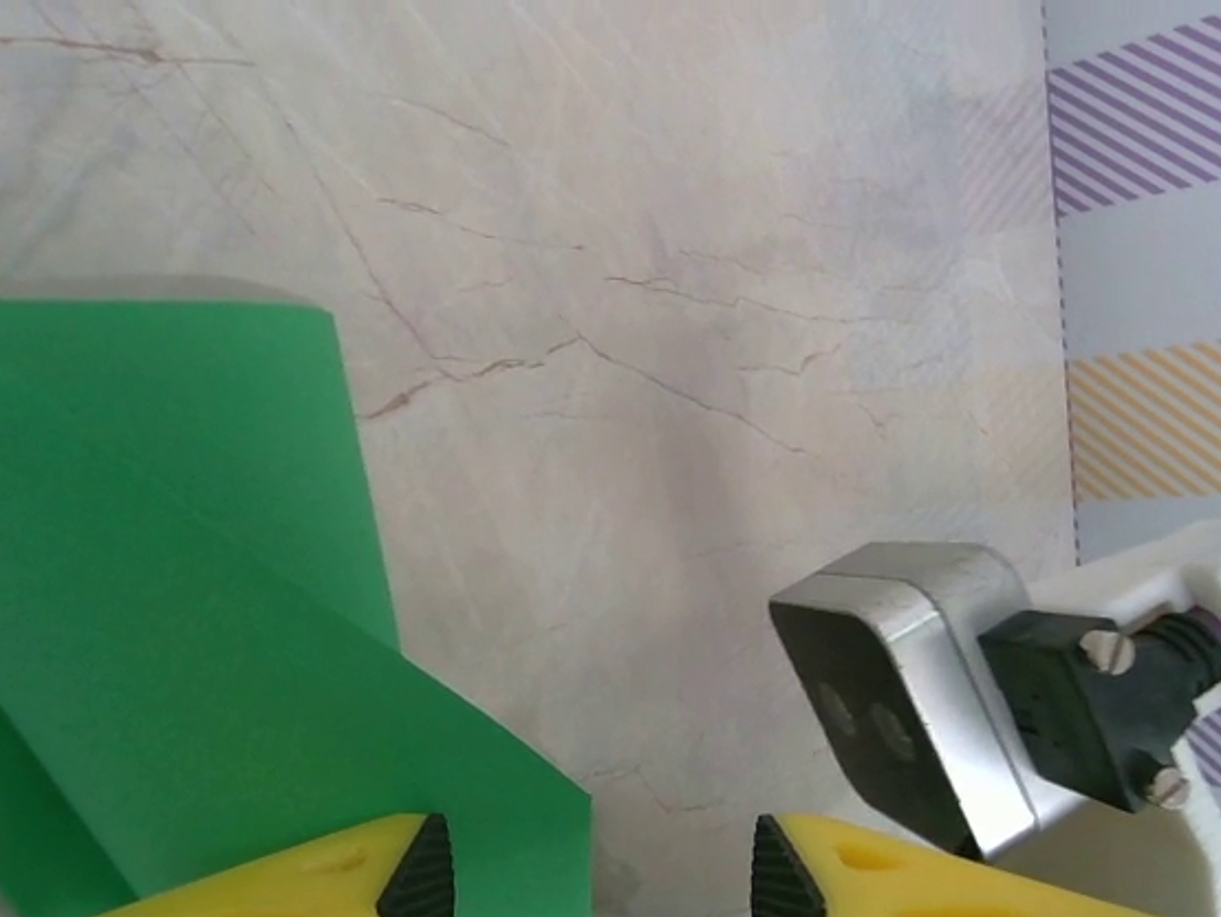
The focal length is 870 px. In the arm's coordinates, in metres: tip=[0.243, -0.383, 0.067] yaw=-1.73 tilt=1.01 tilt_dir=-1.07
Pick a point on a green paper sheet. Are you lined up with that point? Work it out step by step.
Green paper sheet: at (212, 699)
Going straight down, the gripper lands at: (509, 839)
Gap right in the picture ≈ -0.029 m
Gap up in the picture ≈ 0.018 m
Picture right, in the arm's axes = (cos(yaw), sin(yaw)) = (cos(-1.73), sin(-1.73)) = (-0.159, -0.987)
Picture up, in the arm's axes = (-sin(yaw), cos(yaw)) = (0.987, -0.159)
Move = gap right × picture right + gap up × picture up = -0.029 × (-0.159, -0.987) + 0.018 × (0.987, -0.159) = (0.022, 0.026) m
New position = tip + move = (0.243, -0.383) + (0.022, 0.026) = (0.265, -0.357) m
Length of the move = √(0.022² + 0.026²) = 0.034 m
Lined up (within 0.02 m)? 0.034 ≥ 0.02, so no
